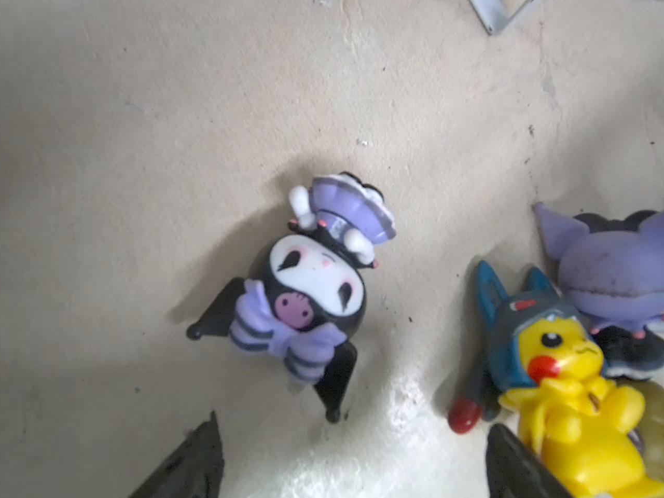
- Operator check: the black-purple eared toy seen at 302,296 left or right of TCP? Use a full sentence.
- Horizontally, the black-purple eared toy seen at 302,296 is offset from the gripper to the left.
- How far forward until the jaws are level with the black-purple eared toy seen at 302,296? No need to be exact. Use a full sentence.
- The forward distance from the fingertips along the tool axis to the black-purple eared toy seen at 302,296 is 2 cm.
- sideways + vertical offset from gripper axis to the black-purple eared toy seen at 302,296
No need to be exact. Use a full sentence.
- Move the gripper 1 cm to the left and 3 cm up.
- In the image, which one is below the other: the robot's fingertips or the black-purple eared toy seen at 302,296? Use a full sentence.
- In the image, the robot's fingertips are below the black-purple eared toy seen at 302,296.
